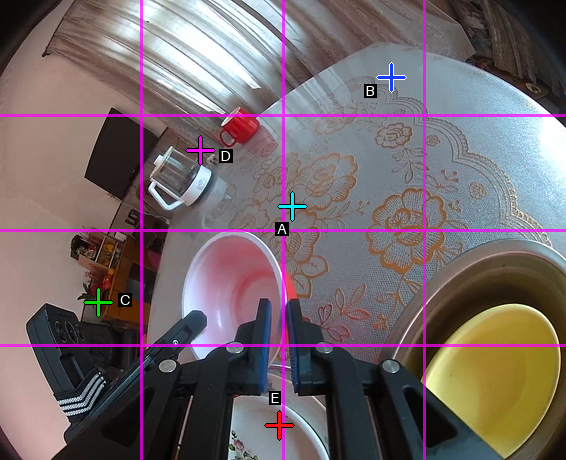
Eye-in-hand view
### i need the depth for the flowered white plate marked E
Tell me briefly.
163 millimeters.

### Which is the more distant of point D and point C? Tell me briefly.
That's point C.

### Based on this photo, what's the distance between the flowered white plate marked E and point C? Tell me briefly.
Roughly 2981 millimeters.

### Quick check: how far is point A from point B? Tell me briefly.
The distance is about 349 millimeters.

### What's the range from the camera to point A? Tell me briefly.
The camera is 317 millimeters from point A.

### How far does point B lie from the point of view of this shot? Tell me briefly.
I'd estimate 290 millimeters.

